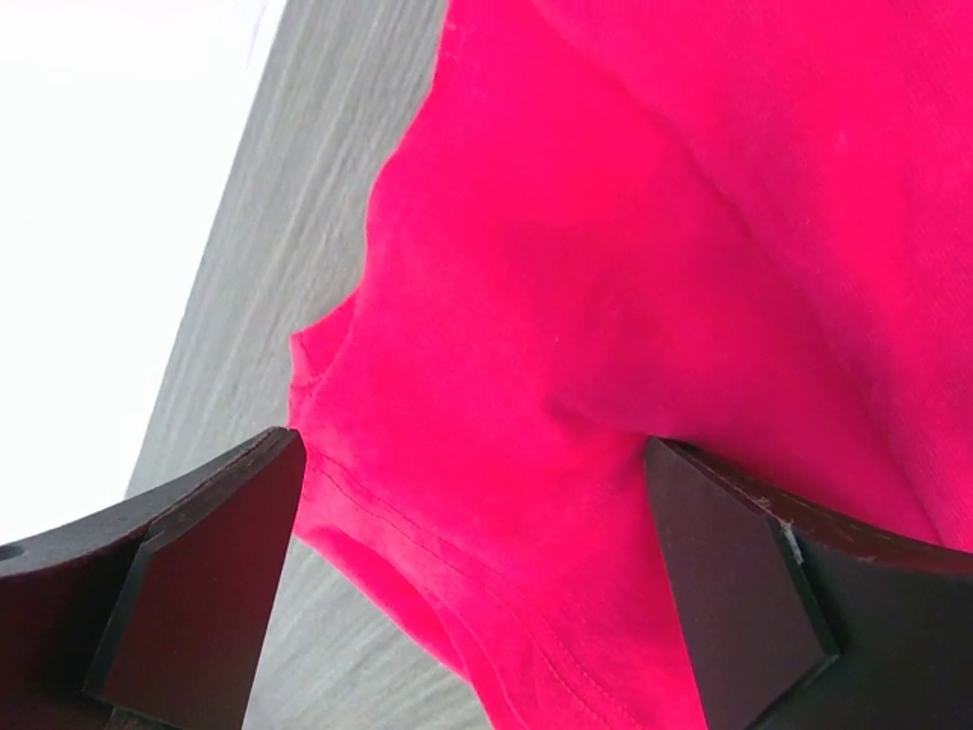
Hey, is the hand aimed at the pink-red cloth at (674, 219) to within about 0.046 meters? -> no
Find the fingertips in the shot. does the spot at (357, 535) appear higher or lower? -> lower
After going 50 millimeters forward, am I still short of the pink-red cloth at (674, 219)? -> no
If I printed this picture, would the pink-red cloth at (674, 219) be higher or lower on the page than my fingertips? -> higher
